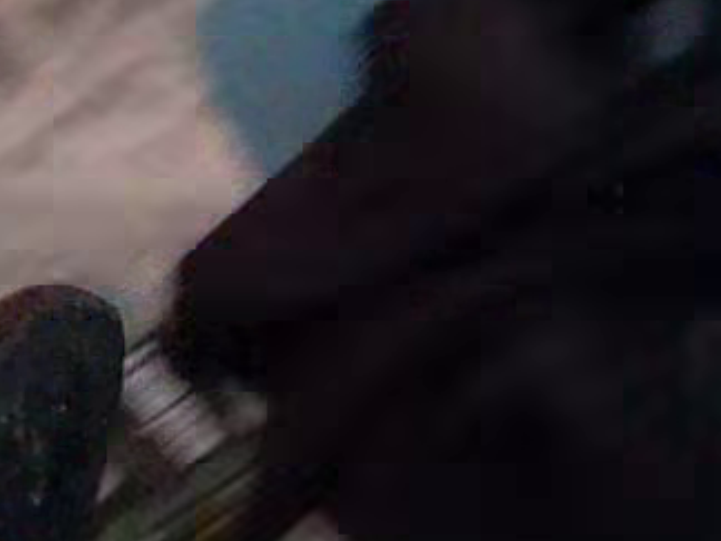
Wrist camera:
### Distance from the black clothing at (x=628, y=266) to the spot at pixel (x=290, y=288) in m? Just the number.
0.104

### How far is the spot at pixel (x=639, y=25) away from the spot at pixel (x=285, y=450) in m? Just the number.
0.184

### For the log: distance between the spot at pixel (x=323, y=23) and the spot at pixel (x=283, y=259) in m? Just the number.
0.202

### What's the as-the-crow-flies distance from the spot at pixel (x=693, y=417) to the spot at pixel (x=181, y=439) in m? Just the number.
0.818

